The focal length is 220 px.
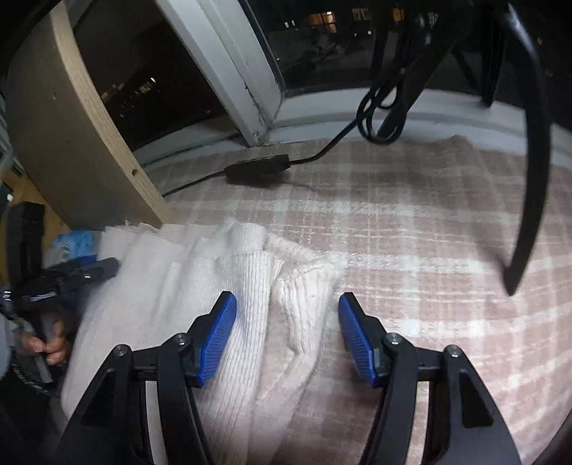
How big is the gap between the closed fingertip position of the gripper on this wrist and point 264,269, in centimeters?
2.4

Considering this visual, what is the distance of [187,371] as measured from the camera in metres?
0.066

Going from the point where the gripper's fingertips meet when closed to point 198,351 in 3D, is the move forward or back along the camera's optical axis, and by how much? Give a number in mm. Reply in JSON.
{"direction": "back", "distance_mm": 53}

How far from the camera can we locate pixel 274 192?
0.193 metres

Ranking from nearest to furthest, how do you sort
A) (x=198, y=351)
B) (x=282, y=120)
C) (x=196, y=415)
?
(x=196, y=415)
(x=198, y=351)
(x=282, y=120)

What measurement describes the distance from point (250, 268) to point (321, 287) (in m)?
0.044

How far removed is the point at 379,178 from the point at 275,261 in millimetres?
108

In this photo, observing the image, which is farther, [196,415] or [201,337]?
[201,337]

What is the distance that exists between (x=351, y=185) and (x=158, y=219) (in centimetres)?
19.2

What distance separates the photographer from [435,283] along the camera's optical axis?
11.6 centimetres

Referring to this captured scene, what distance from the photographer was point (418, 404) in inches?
3.35

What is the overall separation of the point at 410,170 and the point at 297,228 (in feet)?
0.358

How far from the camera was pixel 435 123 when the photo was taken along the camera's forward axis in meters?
0.170

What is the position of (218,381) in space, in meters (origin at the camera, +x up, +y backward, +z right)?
(-0.081, -0.102, -0.038)

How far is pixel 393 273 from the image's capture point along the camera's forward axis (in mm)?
129

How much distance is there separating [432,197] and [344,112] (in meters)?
0.136

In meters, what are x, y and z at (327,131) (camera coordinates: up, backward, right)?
(0.115, -0.210, 0.044)

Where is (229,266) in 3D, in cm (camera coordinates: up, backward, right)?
(-1.8, -14.5, -3.8)

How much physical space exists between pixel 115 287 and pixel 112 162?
13.0 centimetres

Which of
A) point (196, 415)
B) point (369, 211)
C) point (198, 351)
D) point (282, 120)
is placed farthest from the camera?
point (282, 120)

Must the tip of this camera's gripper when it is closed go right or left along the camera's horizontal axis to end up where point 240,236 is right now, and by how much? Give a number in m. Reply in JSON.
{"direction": "left", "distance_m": 0.033}

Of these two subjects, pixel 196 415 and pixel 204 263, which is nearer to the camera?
pixel 196 415

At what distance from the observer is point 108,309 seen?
170mm

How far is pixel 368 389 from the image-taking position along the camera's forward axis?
3.98 inches

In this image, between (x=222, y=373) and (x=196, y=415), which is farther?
(x=222, y=373)

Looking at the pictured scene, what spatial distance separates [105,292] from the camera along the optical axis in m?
0.180

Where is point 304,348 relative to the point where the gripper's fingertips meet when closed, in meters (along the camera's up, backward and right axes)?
(-0.024, 0.016, 0.010)
